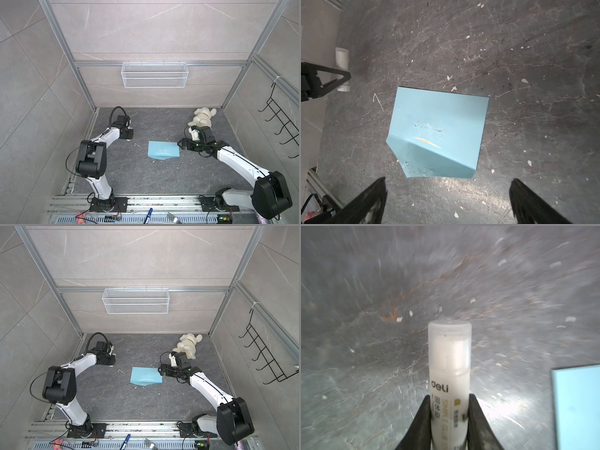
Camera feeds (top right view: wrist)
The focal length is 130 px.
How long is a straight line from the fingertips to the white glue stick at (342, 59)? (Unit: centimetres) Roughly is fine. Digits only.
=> 39
